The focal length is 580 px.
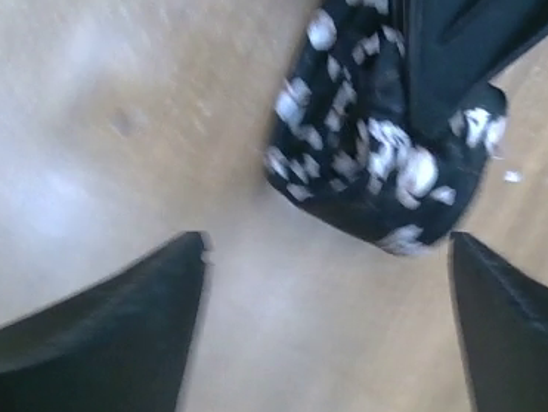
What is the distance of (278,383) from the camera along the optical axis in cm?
26.0

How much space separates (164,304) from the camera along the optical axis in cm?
12.1

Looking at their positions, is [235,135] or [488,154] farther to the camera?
[235,135]

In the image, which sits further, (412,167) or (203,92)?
(203,92)

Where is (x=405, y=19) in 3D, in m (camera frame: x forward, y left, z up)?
(0.183, -0.043, 0.061)

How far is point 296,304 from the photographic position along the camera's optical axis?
251 millimetres

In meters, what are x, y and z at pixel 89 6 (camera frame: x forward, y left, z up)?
(0.207, 0.064, 0.070)

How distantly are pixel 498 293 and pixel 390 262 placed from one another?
157 millimetres

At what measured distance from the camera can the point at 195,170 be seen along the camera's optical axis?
229 mm

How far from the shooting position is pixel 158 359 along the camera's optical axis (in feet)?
0.39

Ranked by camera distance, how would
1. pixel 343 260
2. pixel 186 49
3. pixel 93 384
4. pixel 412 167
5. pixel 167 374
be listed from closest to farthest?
pixel 93 384 < pixel 167 374 < pixel 412 167 < pixel 186 49 < pixel 343 260

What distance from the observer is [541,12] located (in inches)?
6.95

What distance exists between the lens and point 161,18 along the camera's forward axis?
21.2 centimetres

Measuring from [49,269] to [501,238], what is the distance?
0.19 metres

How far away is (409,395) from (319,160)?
0.13 m

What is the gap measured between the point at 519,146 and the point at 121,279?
0.20m

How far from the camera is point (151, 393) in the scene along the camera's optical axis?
0.376 ft

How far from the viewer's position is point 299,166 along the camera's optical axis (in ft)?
0.70

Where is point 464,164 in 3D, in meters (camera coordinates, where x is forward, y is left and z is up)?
(0.199, -0.068, 0.015)

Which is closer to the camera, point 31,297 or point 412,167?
point 412,167

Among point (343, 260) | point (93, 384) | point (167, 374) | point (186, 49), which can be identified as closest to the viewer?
point (93, 384)

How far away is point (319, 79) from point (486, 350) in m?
0.13
